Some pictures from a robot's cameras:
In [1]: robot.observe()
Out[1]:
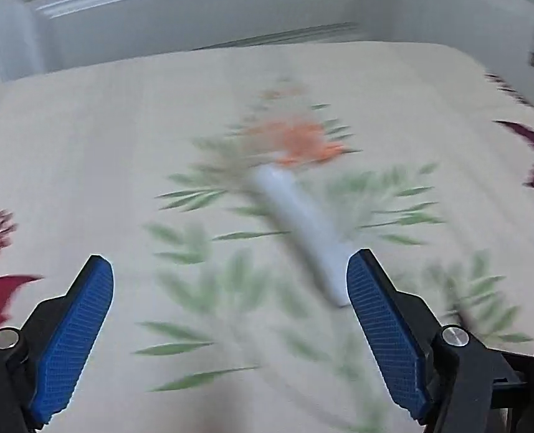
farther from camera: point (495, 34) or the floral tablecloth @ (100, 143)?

Point (495, 34).

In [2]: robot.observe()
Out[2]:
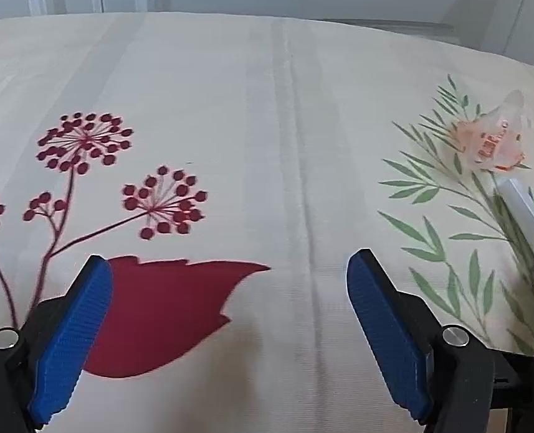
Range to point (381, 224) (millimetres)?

183 millimetres.

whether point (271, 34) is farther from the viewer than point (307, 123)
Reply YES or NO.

YES.

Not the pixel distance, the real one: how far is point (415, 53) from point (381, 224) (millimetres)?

215 millimetres.

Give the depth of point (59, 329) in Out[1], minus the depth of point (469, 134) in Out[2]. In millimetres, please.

-154 millimetres.

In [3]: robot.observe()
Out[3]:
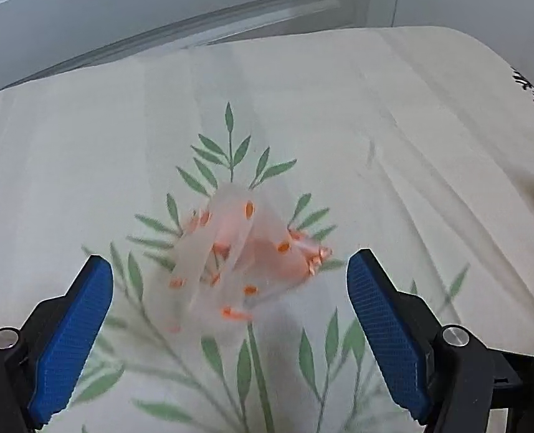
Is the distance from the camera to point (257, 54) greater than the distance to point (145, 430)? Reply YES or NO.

YES.

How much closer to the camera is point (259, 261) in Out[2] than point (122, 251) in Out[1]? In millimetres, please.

24 millimetres.

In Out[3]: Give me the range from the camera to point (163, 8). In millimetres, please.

453 millimetres.

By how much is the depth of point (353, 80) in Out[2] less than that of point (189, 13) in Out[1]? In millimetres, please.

279 millimetres.

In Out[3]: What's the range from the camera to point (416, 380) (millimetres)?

73 millimetres.

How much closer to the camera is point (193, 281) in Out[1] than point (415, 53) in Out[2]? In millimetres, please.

133 millimetres.

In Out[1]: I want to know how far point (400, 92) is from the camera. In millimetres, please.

305 millimetres.

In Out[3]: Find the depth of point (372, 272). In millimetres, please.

105 millimetres.

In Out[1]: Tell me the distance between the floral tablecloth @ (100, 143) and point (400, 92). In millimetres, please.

249 millimetres.

